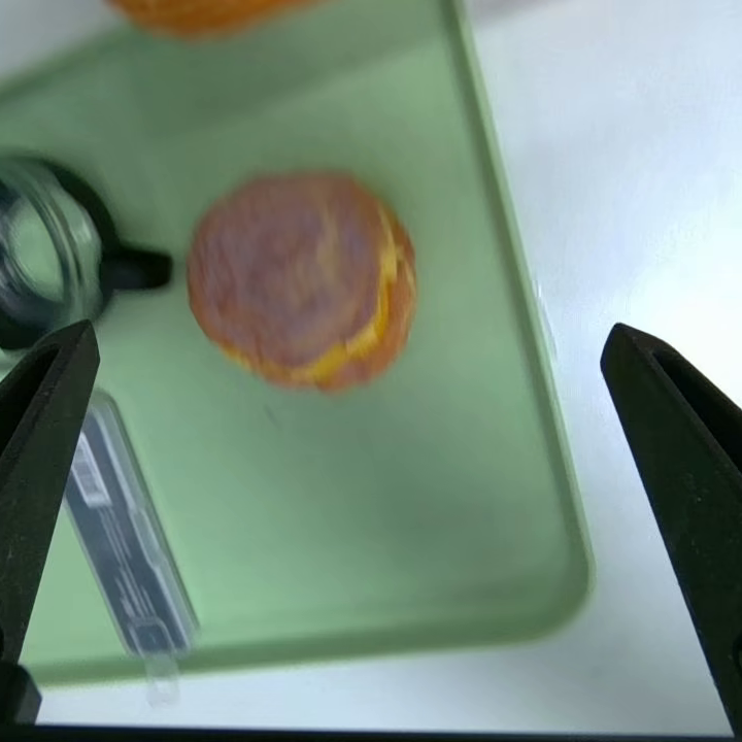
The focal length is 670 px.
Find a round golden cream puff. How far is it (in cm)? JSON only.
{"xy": [300, 279], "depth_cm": 20.3}
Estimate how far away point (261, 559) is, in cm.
29.9
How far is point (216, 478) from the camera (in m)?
0.292
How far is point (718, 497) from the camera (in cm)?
8.3
